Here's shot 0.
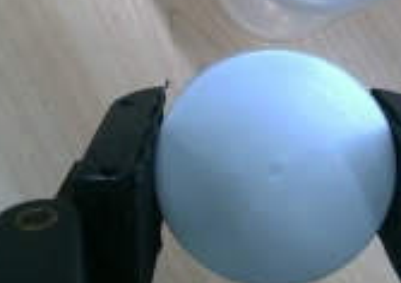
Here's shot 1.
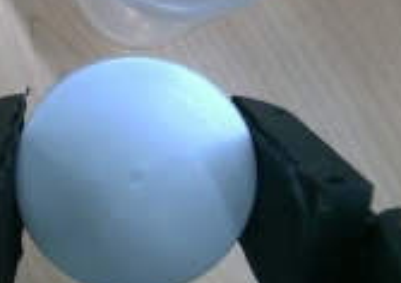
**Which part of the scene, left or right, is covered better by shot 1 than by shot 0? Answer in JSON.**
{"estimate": "right"}

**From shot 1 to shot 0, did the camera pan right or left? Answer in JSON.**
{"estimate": "left"}

